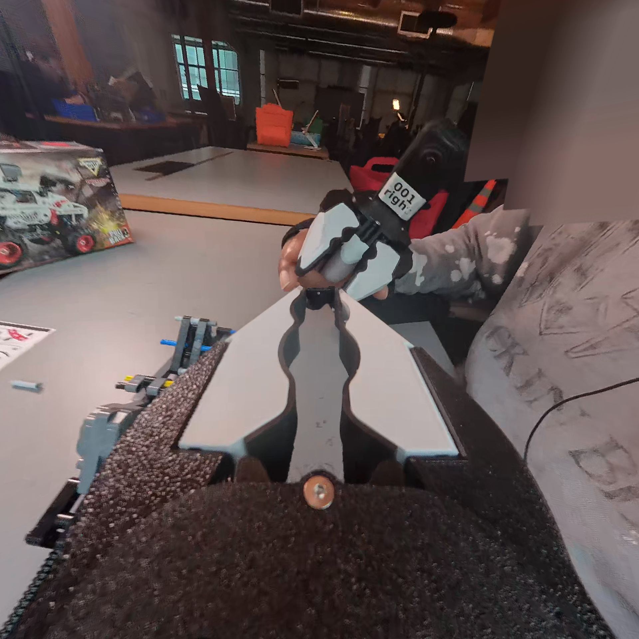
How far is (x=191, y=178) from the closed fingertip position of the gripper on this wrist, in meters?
0.867

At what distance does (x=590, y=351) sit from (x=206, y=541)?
9.66 inches

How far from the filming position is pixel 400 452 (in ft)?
0.206

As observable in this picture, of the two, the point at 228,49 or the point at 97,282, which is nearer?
the point at 97,282

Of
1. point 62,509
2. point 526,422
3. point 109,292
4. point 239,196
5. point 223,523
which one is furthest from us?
point 239,196

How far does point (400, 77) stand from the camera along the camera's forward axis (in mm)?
4726

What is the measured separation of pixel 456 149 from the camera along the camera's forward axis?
8.11 inches

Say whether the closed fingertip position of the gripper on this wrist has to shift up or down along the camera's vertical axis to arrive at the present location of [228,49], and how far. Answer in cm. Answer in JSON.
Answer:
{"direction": "up", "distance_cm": 444.2}

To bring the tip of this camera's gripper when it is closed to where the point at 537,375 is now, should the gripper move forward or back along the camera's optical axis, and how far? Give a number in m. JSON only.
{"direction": "forward", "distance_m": 0.058}

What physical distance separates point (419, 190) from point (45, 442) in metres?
0.363

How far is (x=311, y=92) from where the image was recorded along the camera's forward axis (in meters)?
4.624

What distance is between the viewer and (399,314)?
361mm

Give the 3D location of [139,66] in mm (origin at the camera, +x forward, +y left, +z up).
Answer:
(3214, 2157, 3039)

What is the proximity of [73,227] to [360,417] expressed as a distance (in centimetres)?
53.4

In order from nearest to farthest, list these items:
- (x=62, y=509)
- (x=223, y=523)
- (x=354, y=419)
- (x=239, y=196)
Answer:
(x=223, y=523)
(x=354, y=419)
(x=62, y=509)
(x=239, y=196)

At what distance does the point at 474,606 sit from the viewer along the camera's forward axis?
0.039m

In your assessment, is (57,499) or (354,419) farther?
(57,499)

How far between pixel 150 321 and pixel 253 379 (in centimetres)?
30.1

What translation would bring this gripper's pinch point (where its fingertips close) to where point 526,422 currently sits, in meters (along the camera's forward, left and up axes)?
(0.049, -0.155, -0.092)

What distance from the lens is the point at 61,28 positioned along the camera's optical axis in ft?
7.628

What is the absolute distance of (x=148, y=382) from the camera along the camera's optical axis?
201 millimetres

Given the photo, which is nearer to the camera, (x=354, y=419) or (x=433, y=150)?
(x=354, y=419)

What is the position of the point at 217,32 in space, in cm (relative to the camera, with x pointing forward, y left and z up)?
(425.3, 161.3, 454.8)

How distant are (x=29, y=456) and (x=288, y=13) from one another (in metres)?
6.649

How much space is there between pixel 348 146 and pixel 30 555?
3976 millimetres

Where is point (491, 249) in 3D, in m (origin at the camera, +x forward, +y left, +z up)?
(0.370, -0.238, 0.096)

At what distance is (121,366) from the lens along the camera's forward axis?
10.38 inches
